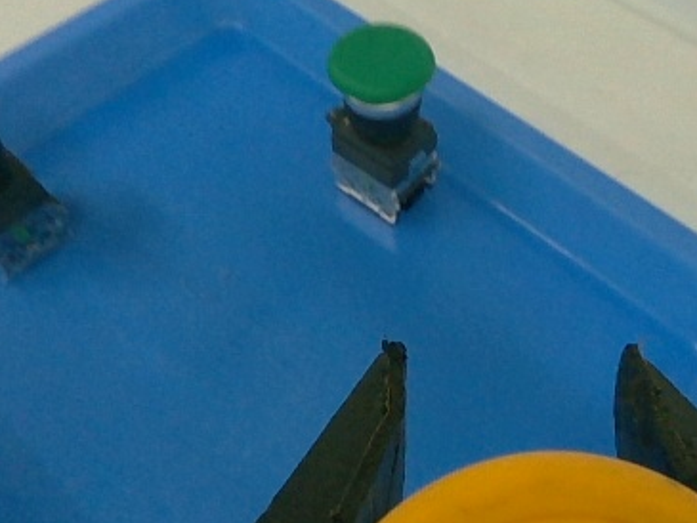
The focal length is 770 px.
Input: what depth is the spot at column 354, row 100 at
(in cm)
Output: around 26.5 centimetres
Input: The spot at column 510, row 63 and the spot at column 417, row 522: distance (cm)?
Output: around 33.0 centimetres
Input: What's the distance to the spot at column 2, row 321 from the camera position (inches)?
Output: around 11.8 inches
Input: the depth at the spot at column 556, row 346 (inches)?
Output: around 11.1 inches
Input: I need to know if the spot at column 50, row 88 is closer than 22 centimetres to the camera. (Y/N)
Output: N
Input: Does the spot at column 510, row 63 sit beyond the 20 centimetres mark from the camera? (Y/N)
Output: Y
